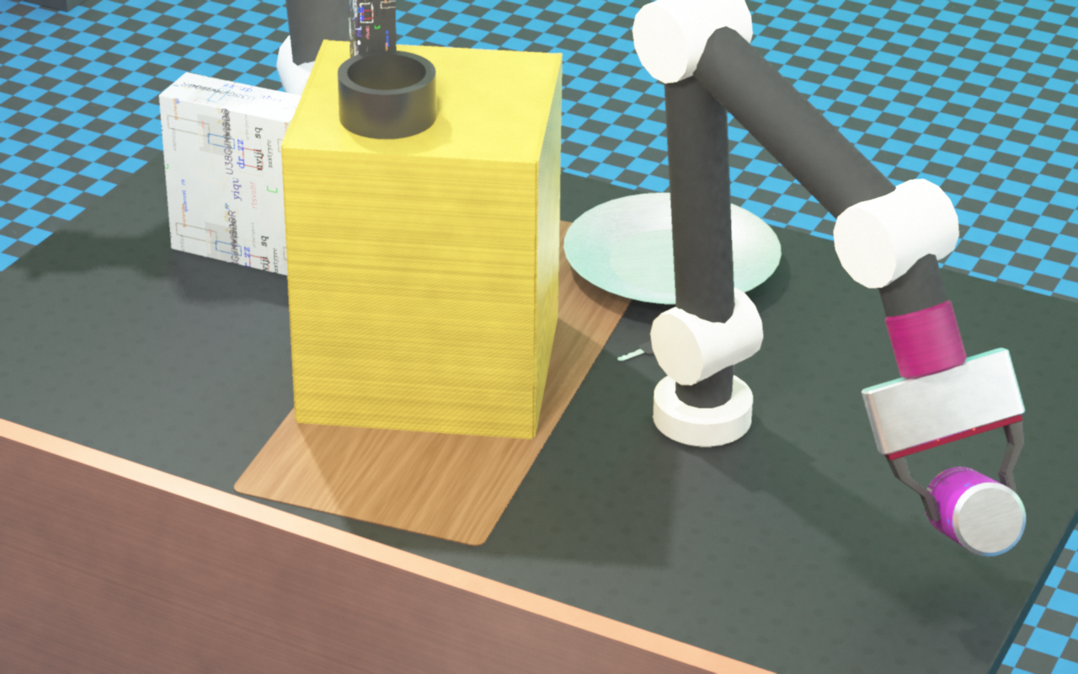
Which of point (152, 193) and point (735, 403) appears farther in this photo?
point (152, 193)

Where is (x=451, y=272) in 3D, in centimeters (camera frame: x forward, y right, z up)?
(240.7, -8.5, 6.3)

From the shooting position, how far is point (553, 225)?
256.1 cm

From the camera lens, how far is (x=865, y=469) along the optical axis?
8.098 ft

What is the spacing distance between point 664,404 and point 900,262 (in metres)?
0.387

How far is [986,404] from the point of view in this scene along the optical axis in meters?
2.239

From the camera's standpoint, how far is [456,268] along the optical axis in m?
2.403

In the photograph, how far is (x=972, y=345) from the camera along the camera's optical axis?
2.661 m

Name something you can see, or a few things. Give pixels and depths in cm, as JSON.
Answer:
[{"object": "can", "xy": [977, 511], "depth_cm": 219.7}, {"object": "plate", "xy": [642, 248], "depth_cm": 281.5}]

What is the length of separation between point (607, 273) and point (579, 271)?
42 millimetres

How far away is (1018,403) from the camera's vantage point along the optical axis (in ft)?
7.352

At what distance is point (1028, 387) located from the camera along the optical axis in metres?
2.595

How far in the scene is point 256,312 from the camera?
8.867ft

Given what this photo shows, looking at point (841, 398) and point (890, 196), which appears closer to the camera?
point (890, 196)

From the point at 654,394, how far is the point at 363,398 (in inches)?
11.64

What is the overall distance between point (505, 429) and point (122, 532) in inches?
21.66

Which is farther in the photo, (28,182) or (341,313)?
(28,182)

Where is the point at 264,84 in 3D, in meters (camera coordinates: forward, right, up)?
(4.992, -0.554, 0.508)
